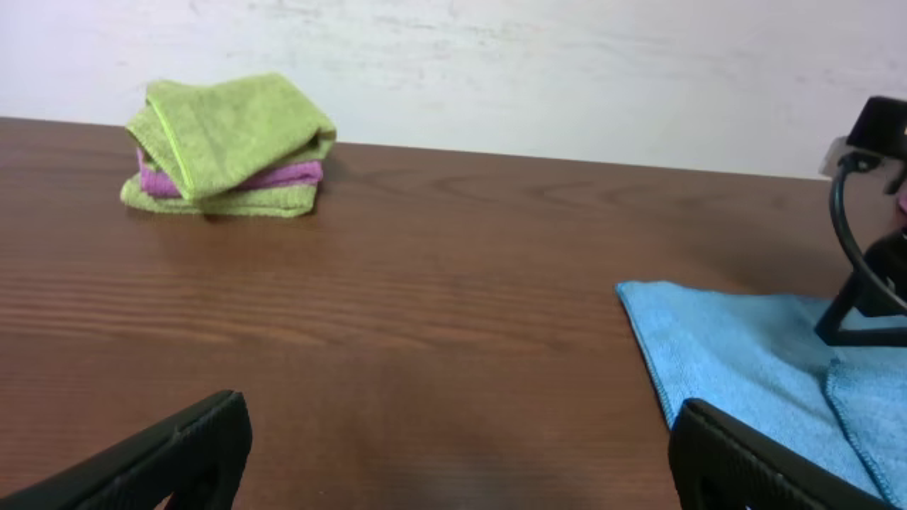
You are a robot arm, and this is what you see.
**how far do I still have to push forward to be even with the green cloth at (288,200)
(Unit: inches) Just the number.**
13.6

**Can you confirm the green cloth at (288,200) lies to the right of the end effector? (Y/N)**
N

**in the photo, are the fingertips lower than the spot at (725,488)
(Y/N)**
N

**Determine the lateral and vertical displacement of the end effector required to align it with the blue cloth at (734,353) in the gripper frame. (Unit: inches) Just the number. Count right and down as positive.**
[8.6, 6.1]

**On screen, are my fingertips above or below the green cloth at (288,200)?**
below

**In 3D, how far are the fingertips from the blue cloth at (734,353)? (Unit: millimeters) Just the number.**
346

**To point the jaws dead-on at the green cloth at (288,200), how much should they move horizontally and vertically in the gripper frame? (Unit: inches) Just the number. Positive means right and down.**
[-6.3, 2.9]

